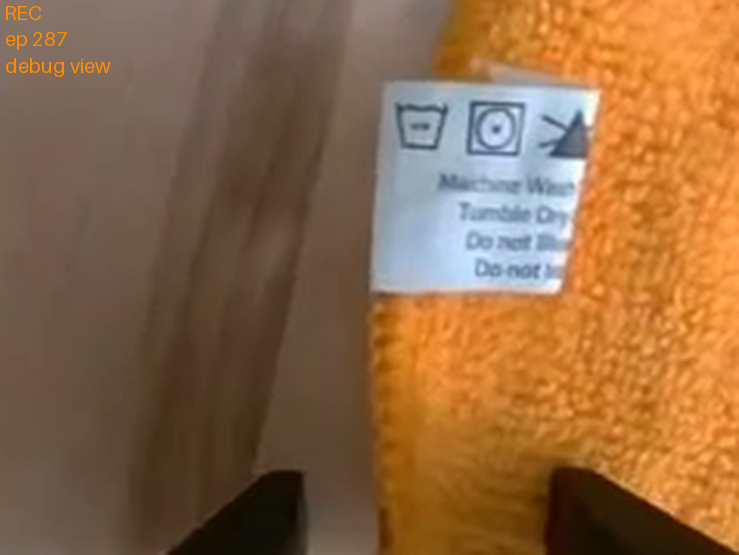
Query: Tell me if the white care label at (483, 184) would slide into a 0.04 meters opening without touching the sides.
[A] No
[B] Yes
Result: [B] Yes
